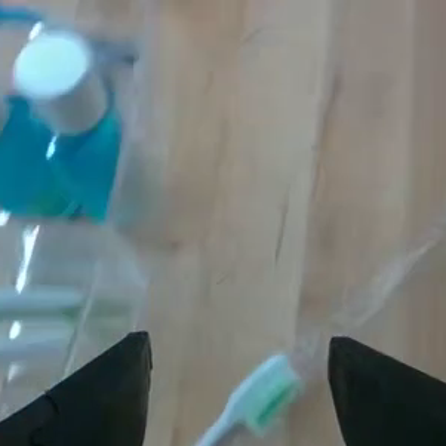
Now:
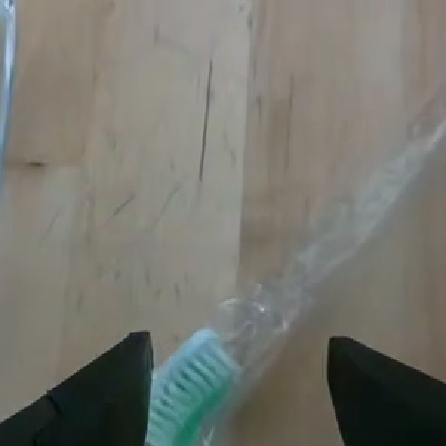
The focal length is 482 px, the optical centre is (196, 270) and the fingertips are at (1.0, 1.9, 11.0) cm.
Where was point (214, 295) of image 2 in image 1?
[281, 335]
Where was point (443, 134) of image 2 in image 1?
[426, 250]
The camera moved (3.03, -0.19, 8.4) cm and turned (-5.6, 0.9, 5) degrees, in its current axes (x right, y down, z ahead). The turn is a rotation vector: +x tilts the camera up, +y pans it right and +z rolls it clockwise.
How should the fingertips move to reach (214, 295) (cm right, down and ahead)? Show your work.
Match in image 1: (281, 335)
Lens distortion: small
With the camera's turn undone = (281, 335) rotated by (5.6, -0.9, -5) degrees = (276, 280)
Parallax in x = 276 - 214 = 62 px
Pixels from centre = 276 - 196 = 80 px
Depth = (focal length × move right - pixels from centre × move ahead) / parallax = (482 × 3.03 - 80 × 8.4) / 62 = (1460.46 - 672) / 62 = 788.46 / 62 = 12.7 cm
Right of the camera = (x - centre x) × depth / focal length = (214 - 196) × 12.7 / 482 = 0.5 cm
Down from the camera = (y - centre y) × depth / focal length = (295 - 270) × 12.7 / 482 = 0.7 cm
From the fingertips = (right, down, depth) - fingertips = (0.5, 0.7, 12.7) - (1.0, 1.9, 11.0) = (-0.5, -1.2, 1.7) cm
Between the fingers? no
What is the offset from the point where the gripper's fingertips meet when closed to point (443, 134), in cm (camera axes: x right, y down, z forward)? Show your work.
Match in image 1: (426, 250)
Lens distortion: small
With the camera's turn undone = (426, 250) rotated by (5.6, -0.9, -5) degrees = (415, 183)
Parallax in y = 183 - 134 = 49 px
Pixels from centre = 183 - 270 = -87 px
Depth = (focal length × move down - pixels from centre × move ahead) / parallax = (482 × (-0.19) - (-87) × 8.4) / 49 = (-91.58 - (-730.8)) / 49 = 639.22 / 49 = 13.0 cm
Right of the camera = (x - centre x) × depth / focal length = (443 - 196) × 13.0 / 482 = 6.7 cm
Down from the camera = (y - centre y) × depth / focal length = (134 - 270) × 13.0 / 482 = -3.7 cm
From the fingertips = (right, down, depth) - fingertips = (6.7, -3.7, 13.0) - (1.0, 1.9, 11.0) = (5.7, -5.6, 2.0) cm
Between the fingers? no
